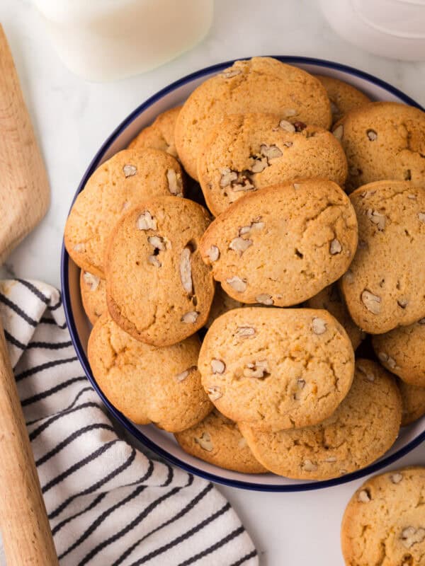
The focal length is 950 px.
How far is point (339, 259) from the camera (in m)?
0.373
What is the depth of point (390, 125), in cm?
40.9
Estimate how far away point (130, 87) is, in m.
0.469
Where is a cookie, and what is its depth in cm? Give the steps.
Pixel: (336, 431)
Edges: (267, 468), (400, 397)
Size in the image = sqrt((400 - 267)^2 + (468 - 397)^2) = 151 px
True size: about 6.6 cm
Depth = focal length * true size / size in the image = 950 * 6.6 / 151 = 41.5 cm
